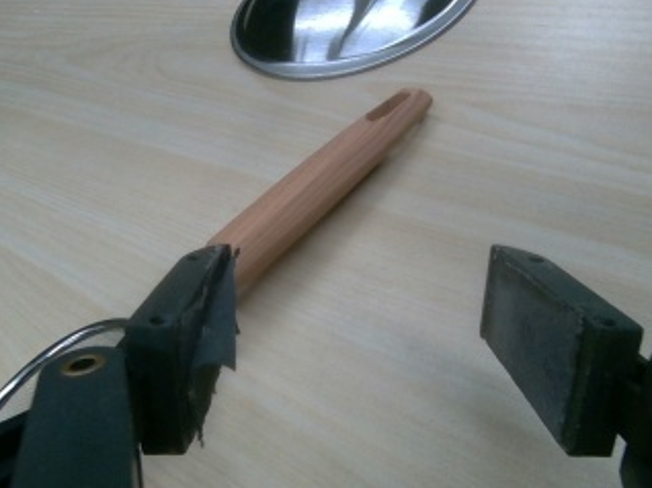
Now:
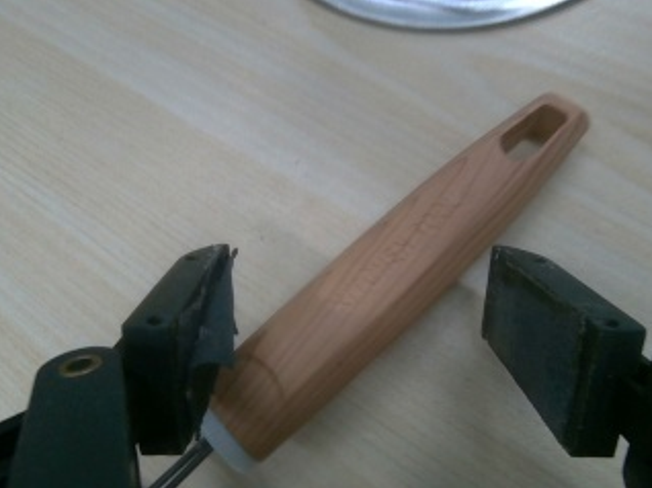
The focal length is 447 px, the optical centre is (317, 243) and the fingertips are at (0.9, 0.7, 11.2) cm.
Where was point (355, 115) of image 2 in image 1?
[293, 132]
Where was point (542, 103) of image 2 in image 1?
[401, 95]
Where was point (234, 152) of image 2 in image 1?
[218, 167]
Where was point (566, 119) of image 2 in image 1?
[409, 95]
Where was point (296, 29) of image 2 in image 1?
[256, 94]
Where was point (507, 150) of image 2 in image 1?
[372, 120]
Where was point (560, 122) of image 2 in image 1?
[405, 97]
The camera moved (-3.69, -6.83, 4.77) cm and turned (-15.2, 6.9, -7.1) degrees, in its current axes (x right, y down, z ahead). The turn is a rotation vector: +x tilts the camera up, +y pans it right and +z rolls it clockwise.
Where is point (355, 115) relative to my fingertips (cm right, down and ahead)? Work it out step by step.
Same point in image 1: (293, 132)
Lens distortion: small
Without the rotation = (293, 132) rotated by (15.2, -6.9, 7.1) degrees = (256, -15)
Shift in y = -15 - 115 = -130 px
Pixels from centre = -15 - 243 = -258 px
Depth = (focal length * move down - pixels from centre * move ahead) / shift = (447 * (-6.83) - (-258) * 4.77) / (-130) = (-3053.01 - (-1230.66)) / (-130) = -1822.35 / (-130) = 14.0 cm
Right of the camera = (x - centre x) * depth / focal length = (355 - 317) * 14.0 / 447 = 1.2 cm
Down from the camera = (y - centre y) * depth / focal length = (115 - 243) * 14.0 / 447 = -4.0 cm
Offset = (right, down, depth) - fingertips = (1.2, -4.0, 14.0) - (0.9, 0.7, 11.2) = (0.3, -4.7, 2.8) cm
Is that point where the fingertips would close? no
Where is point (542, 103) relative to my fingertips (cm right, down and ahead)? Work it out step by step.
Same point in image 1: (401, 95)
Lens distortion: small
Without the rotation = (401, 95) rotated by (15.2, -6.9, 7.1) degrees = (381, -38)
Shift in x = 381 - 542 = -161 px
Pixels from centre = 381 - 317 = 64 px
Depth = (focal length * move right - pixels from centre * move ahead) / shift = (447 * (-3.69) - 64 * 4.77) / (-161) = (-1649.43 - 305.28) / (-161) = -1954.71 / (-161) = 12.1 cm
Right of the camera = (x - centre x) * depth / focal length = (542 - 317) * 12.1 / 447 = 6.1 cm
Down from the camera = (y - centre y) * depth / focal length = (103 - 243) * 12.1 / 447 = -3.8 cm
Offset = (right, down, depth) - fingertips = (6.1, -3.8, 12.1) - (0.9, 0.7, 11.2) = (5.2, -4.5, 0.9) cm
Is that point where the fingertips would close? no
